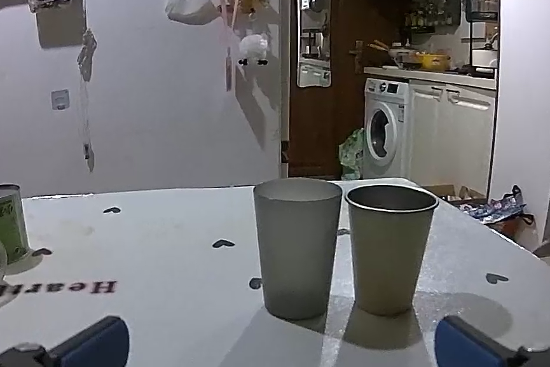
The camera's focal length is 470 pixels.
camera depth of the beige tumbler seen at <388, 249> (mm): 384
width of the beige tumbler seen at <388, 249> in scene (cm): 6.4
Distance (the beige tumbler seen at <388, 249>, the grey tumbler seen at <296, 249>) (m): 0.076
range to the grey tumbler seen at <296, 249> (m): 0.382
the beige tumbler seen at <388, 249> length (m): 0.122
